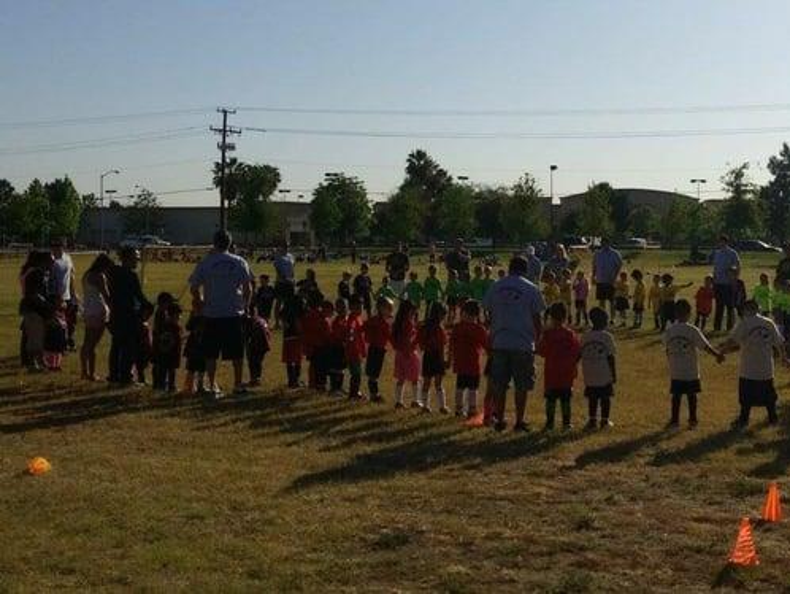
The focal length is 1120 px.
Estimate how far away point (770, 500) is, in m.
8.078
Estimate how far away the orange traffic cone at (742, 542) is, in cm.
698.4
